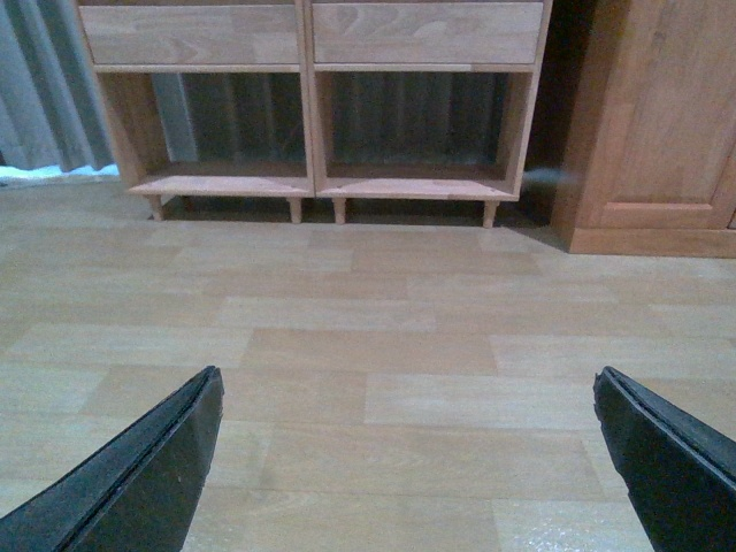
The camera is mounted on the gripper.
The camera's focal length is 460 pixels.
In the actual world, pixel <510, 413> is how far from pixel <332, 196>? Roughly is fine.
About 834 mm

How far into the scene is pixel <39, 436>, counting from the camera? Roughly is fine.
About 720 mm

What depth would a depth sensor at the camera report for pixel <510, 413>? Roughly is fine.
About 768 mm

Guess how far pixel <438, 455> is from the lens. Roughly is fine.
About 697 mm

